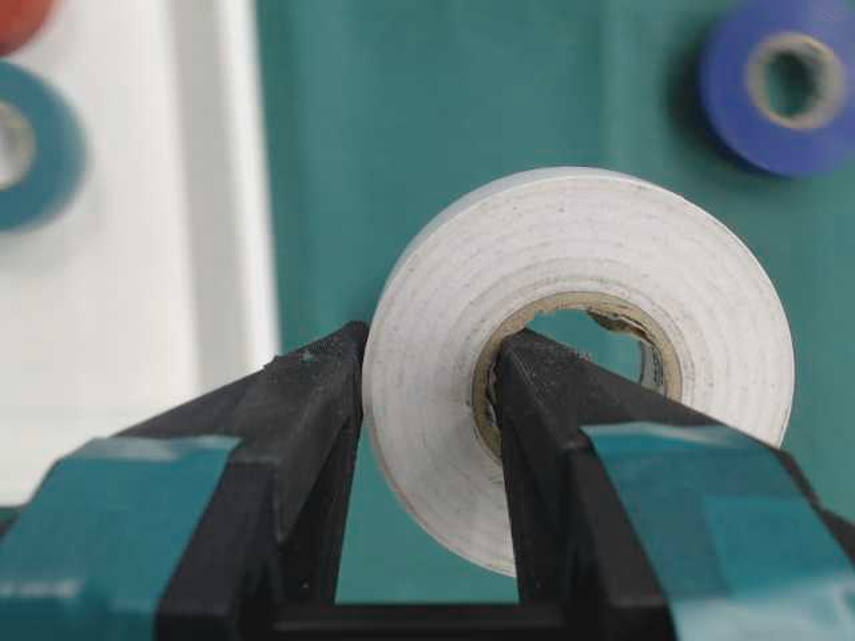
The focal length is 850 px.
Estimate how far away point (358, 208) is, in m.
0.371
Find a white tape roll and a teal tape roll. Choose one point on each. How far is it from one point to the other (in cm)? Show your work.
White tape roll: pixel (607, 243), depth: about 13.9 cm
Teal tape roll: pixel (36, 119), depth: about 34.6 cm
Difference in the image plane: about 19.8 cm
Depth difference = 34.6 - 13.9 = 20.7 cm
Straight-line distance = sqrt(difference in the image plane^2 + depth difference^2) = sqrt(19.8^2 + 20.7^2) = 28.6 cm
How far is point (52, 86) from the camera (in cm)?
35.0
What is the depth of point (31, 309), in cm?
37.1
